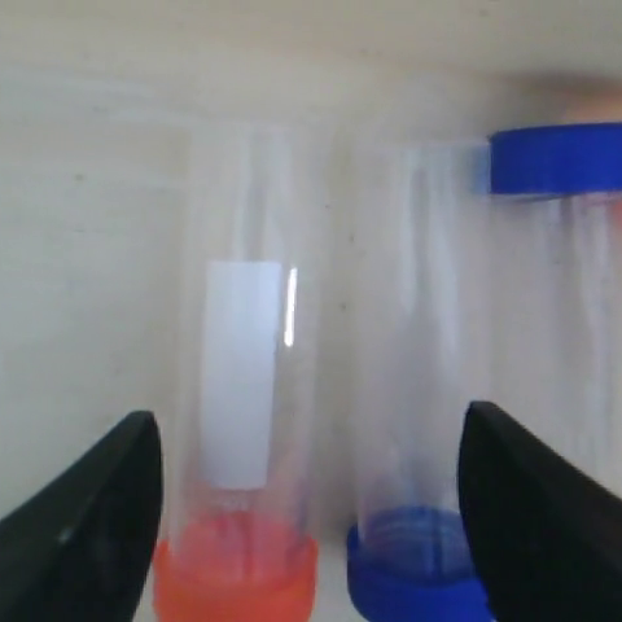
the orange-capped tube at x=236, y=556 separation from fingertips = 28mm
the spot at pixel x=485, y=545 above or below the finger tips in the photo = below
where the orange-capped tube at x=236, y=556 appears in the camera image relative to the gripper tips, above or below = below
